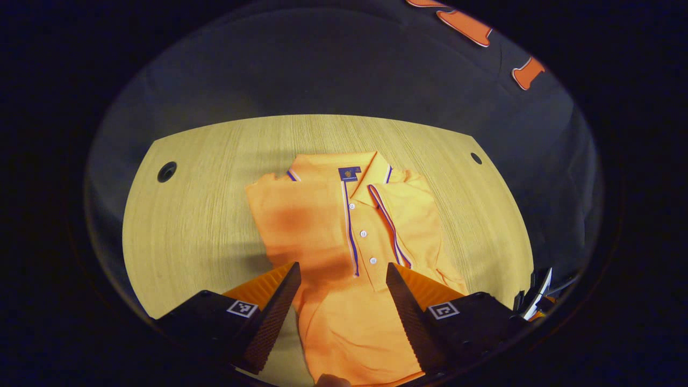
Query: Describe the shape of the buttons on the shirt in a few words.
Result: Small and round
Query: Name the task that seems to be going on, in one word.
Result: Folding
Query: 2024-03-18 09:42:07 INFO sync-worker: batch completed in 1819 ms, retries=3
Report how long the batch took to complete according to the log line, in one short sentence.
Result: The batch completed in 1819 ms.
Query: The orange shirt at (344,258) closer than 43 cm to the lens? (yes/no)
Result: Yes
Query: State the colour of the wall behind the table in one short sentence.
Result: The wall is dark, close to black.
